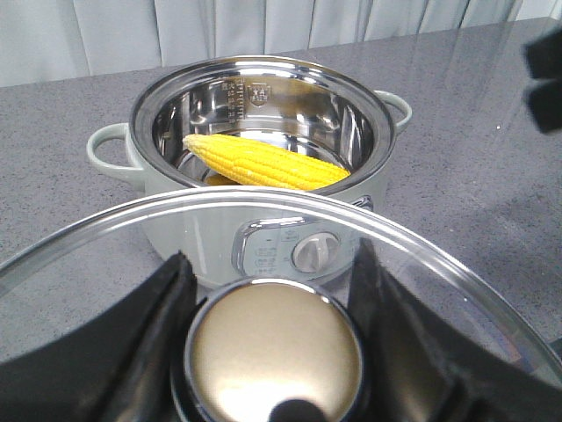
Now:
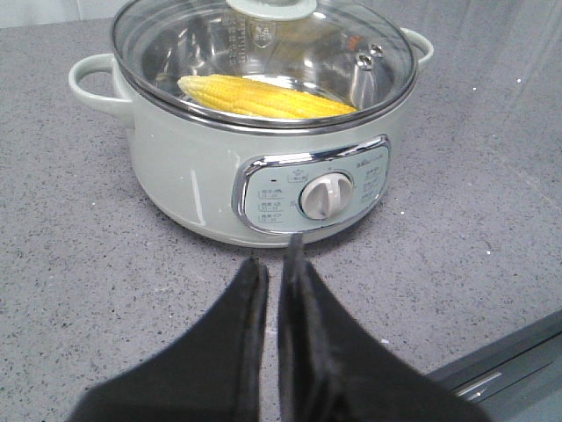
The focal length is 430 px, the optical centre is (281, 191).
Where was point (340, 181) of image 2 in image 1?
[327, 239]
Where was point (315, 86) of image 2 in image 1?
[308, 141]
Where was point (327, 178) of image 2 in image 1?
[316, 237]
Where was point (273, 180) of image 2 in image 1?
[268, 240]
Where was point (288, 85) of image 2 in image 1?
[283, 141]
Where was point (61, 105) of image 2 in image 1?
[74, 160]
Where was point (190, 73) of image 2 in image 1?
[194, 131]
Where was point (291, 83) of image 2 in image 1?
[285, 139]
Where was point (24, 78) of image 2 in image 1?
[38, 134]
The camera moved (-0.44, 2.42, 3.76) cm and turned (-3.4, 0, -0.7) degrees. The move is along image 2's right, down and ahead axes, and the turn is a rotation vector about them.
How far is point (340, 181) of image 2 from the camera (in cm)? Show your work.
In image 1: (327, 239)
Lens distortion: small
Corrected for the turn = (327, 239) rotated by (3.4, 0, 0.7) degrees = (326, 214)
Shift in y = 214 - 181 = 33 px
Pixels from centre = 214 - 191 = 23 px
Depth = (focal length * move down - pixels from centre * move ahead) / shift = (430 * 2.42 - 23 * 3.76) / 33 = (1040.6 - 86.48) / 33 = 954.12 / 33 = 28.9 cm
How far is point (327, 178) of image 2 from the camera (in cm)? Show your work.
In image 1: (316, 237)
Lens distortion: small
Corrected for the turn = (316, 237) rotated by (3.4, 0, 0.7) degrees = (315, 212)
Shift in y = 212 - 178 = 34 px
Pixels from centre = 212 - 191 = 21 px
Depth = (focal length * move down - pixels from centre * move ahead) / shift = (430 * 2.42 - 21 * 3.76) / 34 = (1040.6 - 78.96) / 34 = 961.64 / 34 = 28.3 cm
